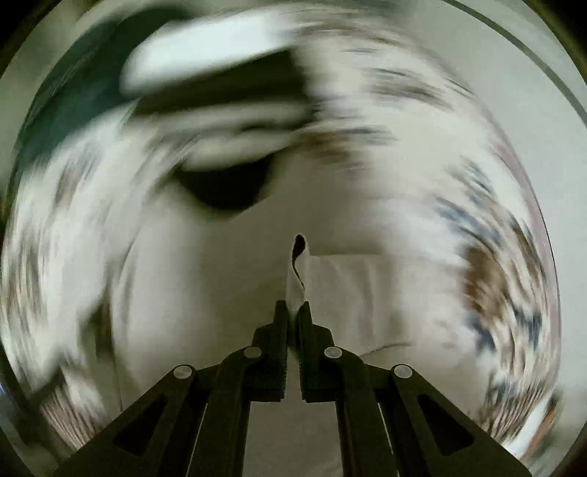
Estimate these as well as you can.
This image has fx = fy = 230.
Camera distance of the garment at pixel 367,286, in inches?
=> 4.8
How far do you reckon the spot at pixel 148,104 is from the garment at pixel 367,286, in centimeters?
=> 29.2
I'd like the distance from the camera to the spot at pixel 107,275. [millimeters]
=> 135
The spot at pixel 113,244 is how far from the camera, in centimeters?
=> 14.1
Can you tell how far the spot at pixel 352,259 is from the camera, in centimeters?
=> 12.9
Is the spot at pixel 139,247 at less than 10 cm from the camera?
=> no
